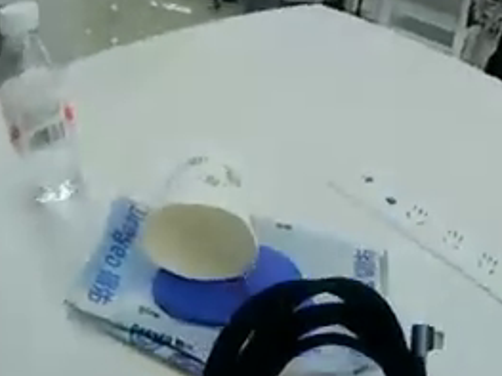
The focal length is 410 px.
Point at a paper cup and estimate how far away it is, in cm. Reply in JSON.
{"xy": [197, 235], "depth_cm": 26.1}
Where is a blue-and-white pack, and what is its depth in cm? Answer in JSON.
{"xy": [111, 292], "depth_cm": 27.7}
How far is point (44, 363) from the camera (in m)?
0.248
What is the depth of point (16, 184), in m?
0.376
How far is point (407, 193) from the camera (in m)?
0.389
